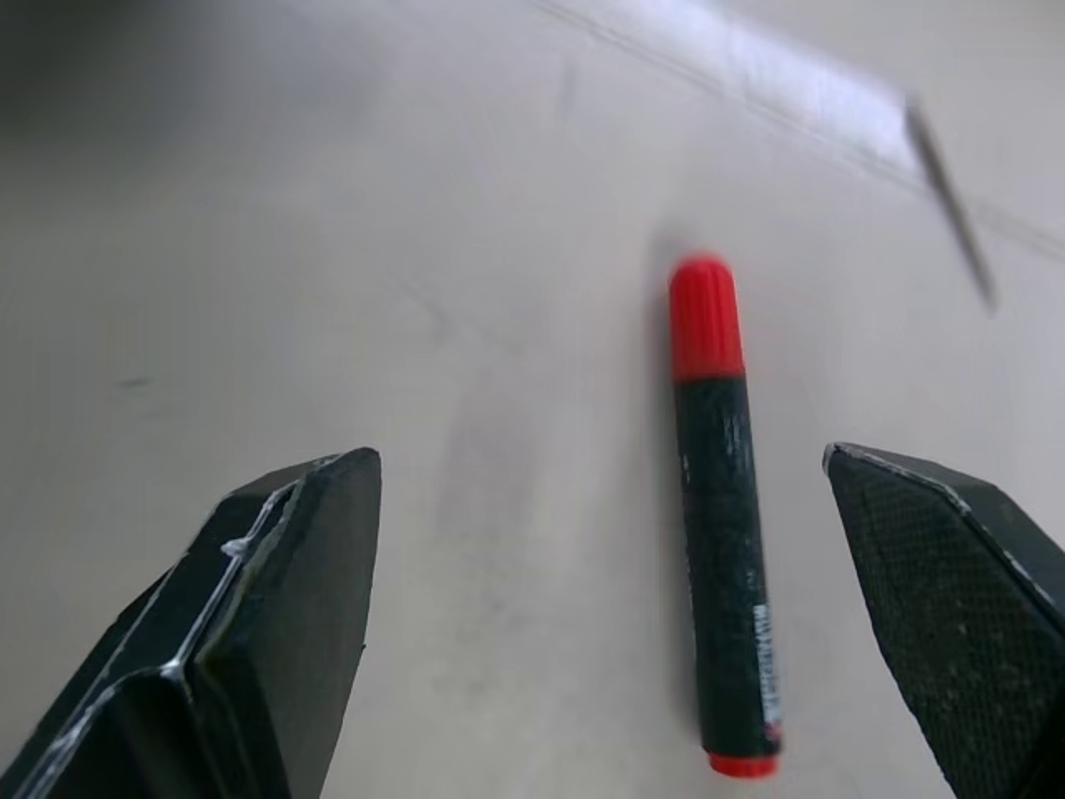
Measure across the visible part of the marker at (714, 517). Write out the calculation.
Actual span ≈ 1.7 cm
Edge pixels: (682, 520), (758, 514)
Span in pixels = √((758 - 682)² + (520 - 514)²) = 76 px
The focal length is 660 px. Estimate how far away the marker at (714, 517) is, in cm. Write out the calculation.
Depth = focal length × actual span / span in pixels = 660 × 1.7 / 76 = 14.8 cm
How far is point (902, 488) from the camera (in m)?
0.08
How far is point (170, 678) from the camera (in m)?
0.06
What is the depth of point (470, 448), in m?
0.14
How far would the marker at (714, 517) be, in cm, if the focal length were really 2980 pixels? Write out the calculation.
Depth = focal length × actual span / span in pixels = 2980 × 1.7 / 76 = 66.7 cm
